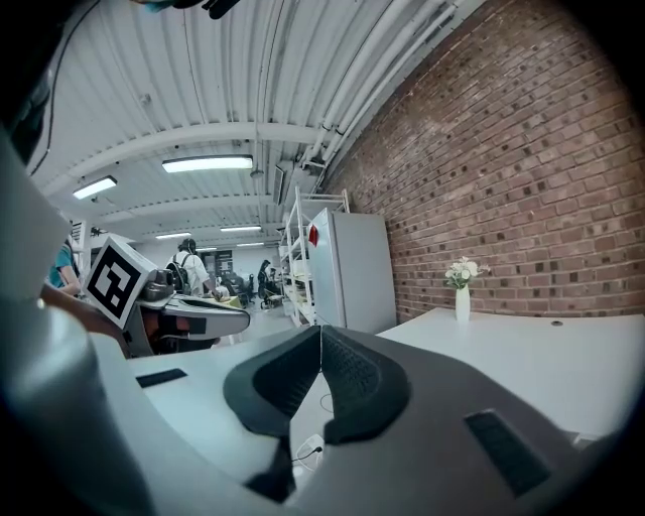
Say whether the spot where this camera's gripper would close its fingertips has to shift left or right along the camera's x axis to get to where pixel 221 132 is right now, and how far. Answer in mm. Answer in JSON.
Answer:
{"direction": "left", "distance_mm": 1170}

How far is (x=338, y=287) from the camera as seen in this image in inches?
39.47

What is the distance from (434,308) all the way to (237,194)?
4.004 m

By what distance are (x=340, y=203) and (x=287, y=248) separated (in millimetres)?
1751

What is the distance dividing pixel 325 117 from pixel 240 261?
4.482 metres

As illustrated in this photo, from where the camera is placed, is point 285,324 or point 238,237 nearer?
point 285,324

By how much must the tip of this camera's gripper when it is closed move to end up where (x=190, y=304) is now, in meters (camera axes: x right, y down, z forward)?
(-0.171, 0.016, 0.057)

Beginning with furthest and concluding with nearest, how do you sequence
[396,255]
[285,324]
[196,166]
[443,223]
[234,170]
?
[285,324] > [234,170] > [196,166] > [396,255] > [443,223]

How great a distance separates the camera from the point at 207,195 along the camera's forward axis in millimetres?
2886

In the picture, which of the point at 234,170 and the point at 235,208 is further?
the point at 235,208

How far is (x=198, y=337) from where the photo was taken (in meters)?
0.133

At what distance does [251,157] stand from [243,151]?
0.558m

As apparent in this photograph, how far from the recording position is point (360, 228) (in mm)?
1128

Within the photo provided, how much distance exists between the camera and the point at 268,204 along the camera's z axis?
3.600m

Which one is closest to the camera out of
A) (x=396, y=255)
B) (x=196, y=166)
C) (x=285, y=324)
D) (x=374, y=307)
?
(x=374, y=307)

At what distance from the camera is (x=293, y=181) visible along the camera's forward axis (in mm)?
2443

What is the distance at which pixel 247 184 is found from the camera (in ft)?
9.507

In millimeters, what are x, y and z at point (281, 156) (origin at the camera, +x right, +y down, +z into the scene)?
(-675, -1608, 2235)

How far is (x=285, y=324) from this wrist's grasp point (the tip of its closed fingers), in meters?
3.312

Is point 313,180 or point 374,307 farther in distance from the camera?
point 313,180

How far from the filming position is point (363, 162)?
1.517 m

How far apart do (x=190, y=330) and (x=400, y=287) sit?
136.5cm

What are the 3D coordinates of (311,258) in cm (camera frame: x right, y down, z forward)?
(-9.8, 4.0, 139.0)

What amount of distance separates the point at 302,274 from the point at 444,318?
149.6cm

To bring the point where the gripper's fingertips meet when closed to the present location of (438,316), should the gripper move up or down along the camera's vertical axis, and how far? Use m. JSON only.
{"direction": "down", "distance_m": 0.316}

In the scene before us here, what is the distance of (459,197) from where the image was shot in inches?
27.33

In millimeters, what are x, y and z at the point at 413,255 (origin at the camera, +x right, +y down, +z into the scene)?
(696, 11, 1068)
